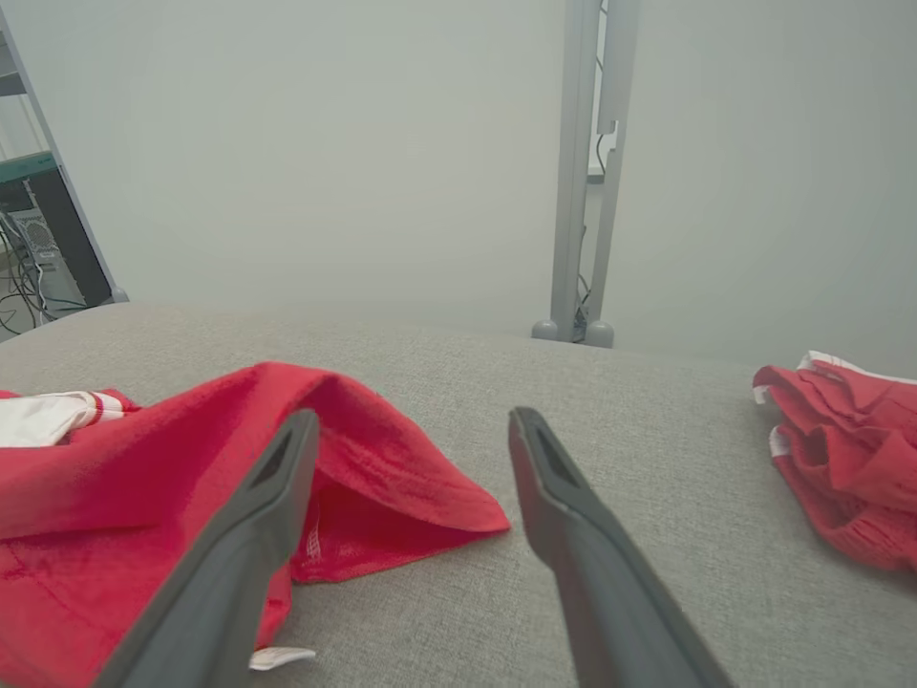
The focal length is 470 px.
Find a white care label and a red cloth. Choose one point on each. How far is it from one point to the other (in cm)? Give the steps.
White care label: at (268, 657), depth ≈ 17.2 cm
Red cloth: at (897, 462), depth ≈ 16.5 cm
Gap in the image plane ≈ 24.2 cm
Depth gap = 17.2 − 16.5 = 0.7 cm
Total distance = √(gap in the image plane² + depth gap²) = √(24.2² + 0.7²) = 24.2 cm
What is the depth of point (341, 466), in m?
0.188
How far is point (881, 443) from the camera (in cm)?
17.5
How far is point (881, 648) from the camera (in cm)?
16.3
